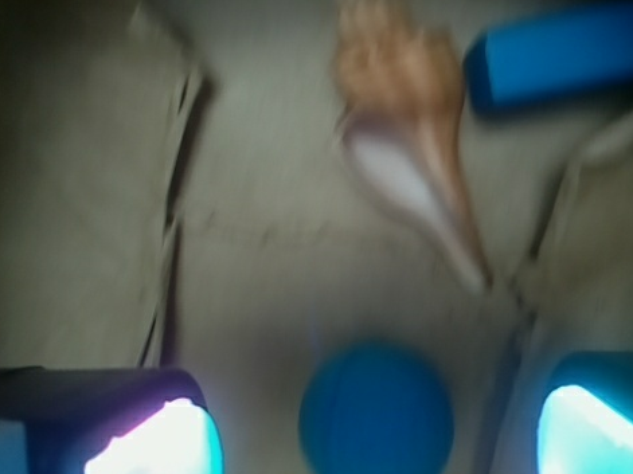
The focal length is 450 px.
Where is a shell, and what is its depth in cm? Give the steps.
Pixel: (407, 134)
Endpoints: (343, 142), (459, 126)
Size in pixels = sqrt((459 - 343)^2 + (142 - 126)^2) = 117 px
True size: about 2.8 cm
Distance = focal length * true size / size in pixels = 450 * 2.8 / 117 = 10.8 cm
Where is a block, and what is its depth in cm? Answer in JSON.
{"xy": [596, 49], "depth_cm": 9.4}
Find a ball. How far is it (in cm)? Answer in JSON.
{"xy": [376, 423], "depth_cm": 10.4}
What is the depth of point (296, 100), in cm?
11.9
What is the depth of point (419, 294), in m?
0.128
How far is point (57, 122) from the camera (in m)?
0.118
